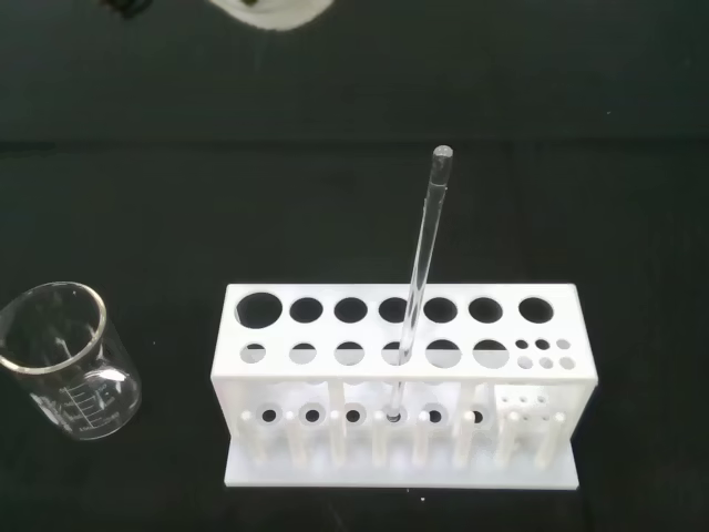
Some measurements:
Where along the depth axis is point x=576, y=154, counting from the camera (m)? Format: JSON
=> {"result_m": 0.657}
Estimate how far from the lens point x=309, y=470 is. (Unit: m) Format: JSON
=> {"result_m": 0.448}
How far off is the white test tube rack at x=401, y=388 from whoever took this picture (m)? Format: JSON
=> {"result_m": 0.437}
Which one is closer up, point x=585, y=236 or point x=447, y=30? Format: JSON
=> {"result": "point x=585, y=236"}
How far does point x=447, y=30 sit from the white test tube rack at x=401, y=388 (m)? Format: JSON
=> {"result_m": 0.517}
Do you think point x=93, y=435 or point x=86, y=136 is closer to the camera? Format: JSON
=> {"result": "point x=93, y=435"}
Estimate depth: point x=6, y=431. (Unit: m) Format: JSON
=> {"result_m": 0.477}
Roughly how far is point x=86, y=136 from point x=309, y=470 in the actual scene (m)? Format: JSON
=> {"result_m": 0.429}
